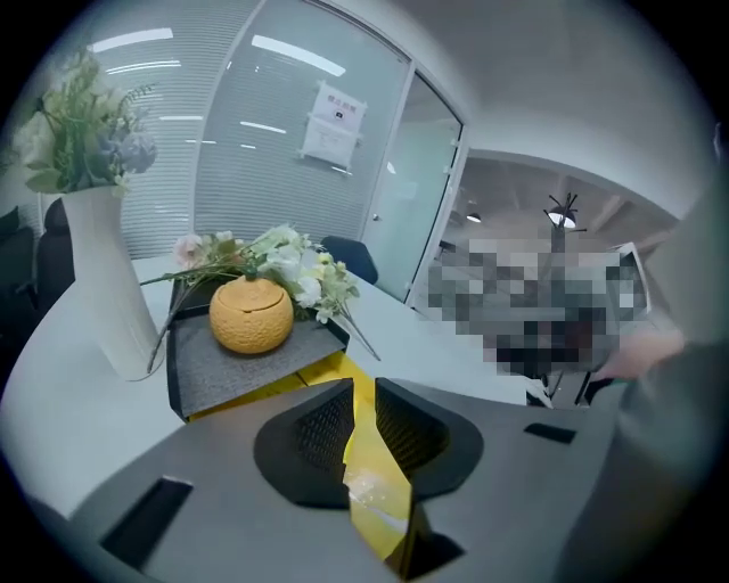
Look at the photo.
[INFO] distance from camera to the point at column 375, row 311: 46cm
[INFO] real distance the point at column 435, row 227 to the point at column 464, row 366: 174cm
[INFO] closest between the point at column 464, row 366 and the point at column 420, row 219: The point at column 464, row 366
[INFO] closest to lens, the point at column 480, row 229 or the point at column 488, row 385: The point at column 488, row 385
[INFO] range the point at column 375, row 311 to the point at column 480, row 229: 423cm
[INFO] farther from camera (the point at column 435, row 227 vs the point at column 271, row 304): The point at column 435, row 227
